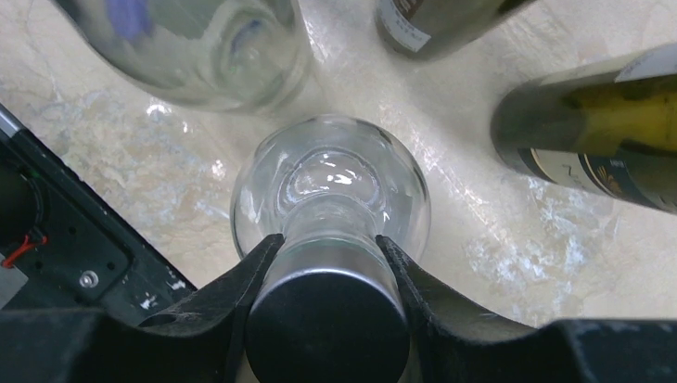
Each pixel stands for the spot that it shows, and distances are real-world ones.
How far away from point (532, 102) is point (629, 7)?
133 millimetres

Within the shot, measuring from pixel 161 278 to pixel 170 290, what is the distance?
0.039ft

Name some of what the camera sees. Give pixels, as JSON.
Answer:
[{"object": "clear bottle", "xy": [332, 186]}]

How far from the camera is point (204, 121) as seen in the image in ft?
1.008

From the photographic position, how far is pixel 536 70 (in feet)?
0.997

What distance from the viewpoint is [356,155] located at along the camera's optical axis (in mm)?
164

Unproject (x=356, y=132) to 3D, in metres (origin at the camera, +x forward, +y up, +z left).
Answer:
(0.165, 0.024, -0.007)

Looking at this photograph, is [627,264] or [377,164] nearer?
[377,164]

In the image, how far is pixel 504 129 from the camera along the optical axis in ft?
0.933

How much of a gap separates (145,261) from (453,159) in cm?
25.8

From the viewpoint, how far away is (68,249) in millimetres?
310

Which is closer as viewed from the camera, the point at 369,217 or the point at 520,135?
the point at 369,217

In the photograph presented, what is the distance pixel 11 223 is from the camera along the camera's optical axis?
27.5cm

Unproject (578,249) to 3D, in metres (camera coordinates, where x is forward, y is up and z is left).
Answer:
(0.325, -0.047, -0.194)

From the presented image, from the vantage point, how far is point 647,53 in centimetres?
17.4

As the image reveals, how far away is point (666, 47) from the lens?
16.6cm

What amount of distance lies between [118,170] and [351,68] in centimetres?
19.7

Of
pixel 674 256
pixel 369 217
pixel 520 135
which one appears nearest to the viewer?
pixel 369 217
